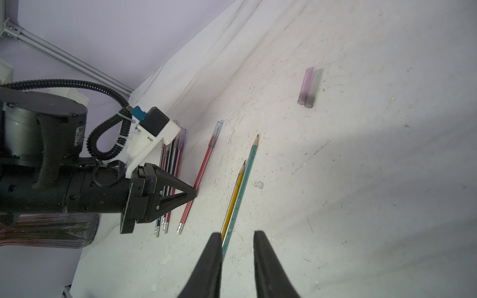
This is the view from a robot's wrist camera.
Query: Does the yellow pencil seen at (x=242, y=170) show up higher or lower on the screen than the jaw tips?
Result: The yellow pencil seen at (x=242, y=170) is higher in the picture.
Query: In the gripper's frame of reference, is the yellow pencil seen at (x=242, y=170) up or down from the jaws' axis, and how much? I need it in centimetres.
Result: The gripper's vertical error to the yellow pencil seen at (x=242, y=170), expressed in its own frame, is 5.0cm down.
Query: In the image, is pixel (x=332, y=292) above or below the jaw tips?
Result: In the image, pixel (x=332, y=292) is below the jaw tips.
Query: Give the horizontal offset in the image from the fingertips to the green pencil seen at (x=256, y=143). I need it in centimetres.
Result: The lateral offset of the green pencil seen at (x=256, y=143) from the gripper fingertips is 2.8cm right.
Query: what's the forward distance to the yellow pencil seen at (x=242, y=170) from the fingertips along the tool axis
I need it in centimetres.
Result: Counting only the direction the gripper points, the yellow pencil seen at (x=242, y=170) is ahead of the jaw tips by 14.0cm.
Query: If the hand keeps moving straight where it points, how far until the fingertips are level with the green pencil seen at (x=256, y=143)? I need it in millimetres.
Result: The axial distance from the jaws to the green pencil seen at (x=256, y=143) is 156mm.
